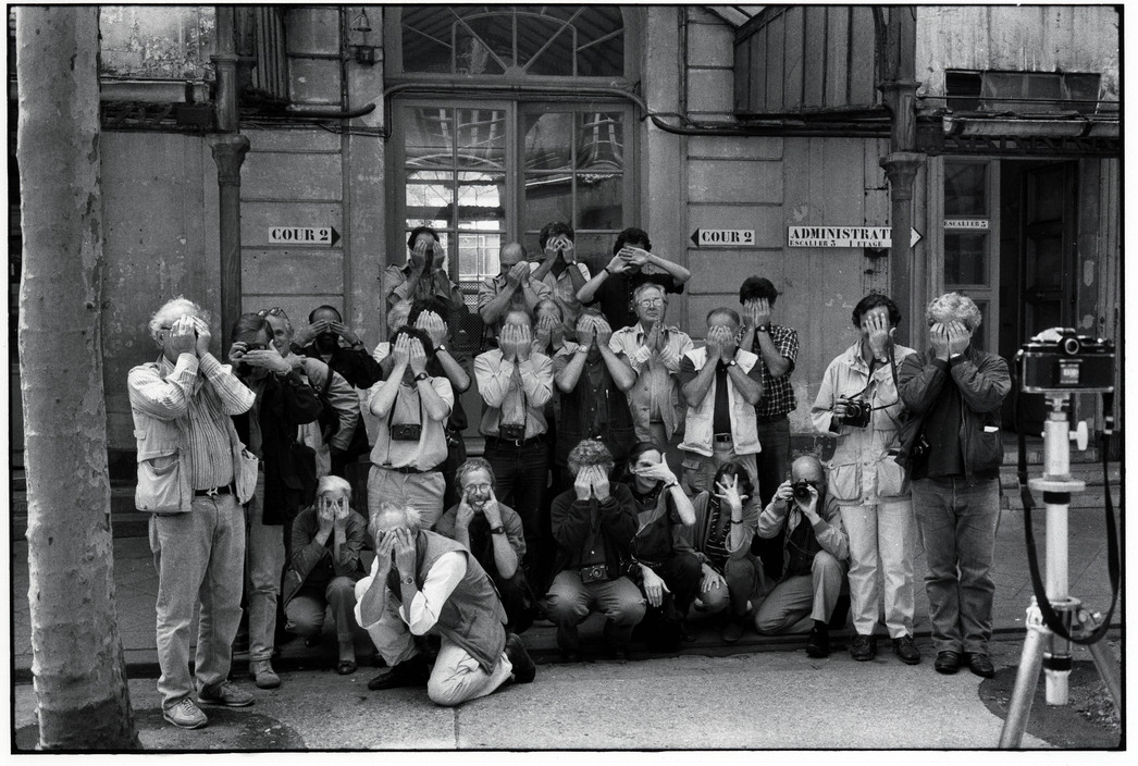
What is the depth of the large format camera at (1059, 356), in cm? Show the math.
Endpoints: (1015, 361), (1115, 359)
Physical size ≈ 33.6 cm
Size in pixels = sqrt((1115 - 1015)^2 + (361 - 359)^2) = 100 px
Focal length ≈ 1240 px
Distance from the camera = focal length * physical size / size in pixels = 1240 * 33.6 / 100 = 416.6 cm
